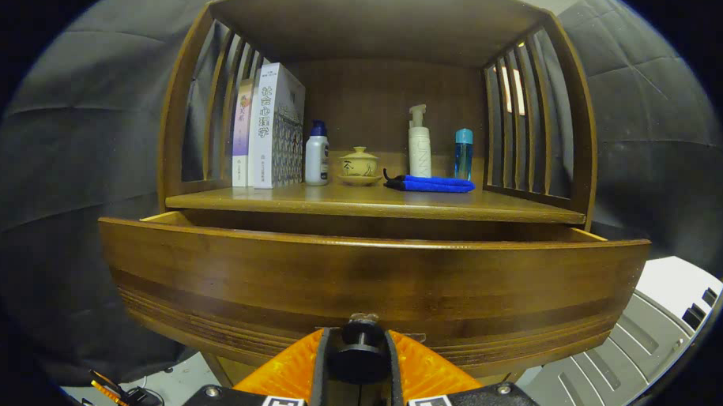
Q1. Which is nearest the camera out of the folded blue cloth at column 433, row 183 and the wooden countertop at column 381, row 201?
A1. The wooden countertop

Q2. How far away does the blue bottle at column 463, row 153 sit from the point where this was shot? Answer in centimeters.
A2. 48.9 centimeters

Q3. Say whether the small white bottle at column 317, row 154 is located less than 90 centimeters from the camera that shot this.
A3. Yes

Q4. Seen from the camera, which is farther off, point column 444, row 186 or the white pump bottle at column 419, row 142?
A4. The white pump bottle at column 419, row 142

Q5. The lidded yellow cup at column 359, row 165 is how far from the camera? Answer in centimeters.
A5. 47.6 centimeters

